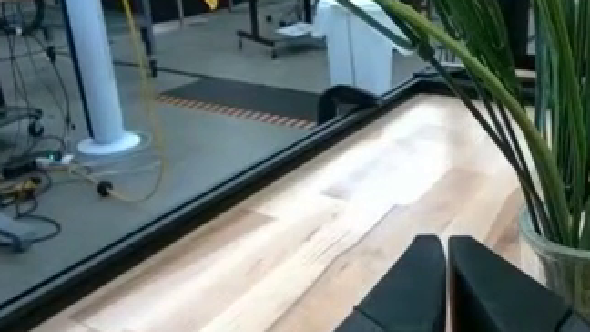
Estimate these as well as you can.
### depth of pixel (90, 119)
3.10 metres.

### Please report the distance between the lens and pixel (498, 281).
0.08 metres.

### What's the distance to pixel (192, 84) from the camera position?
4.05 metres.

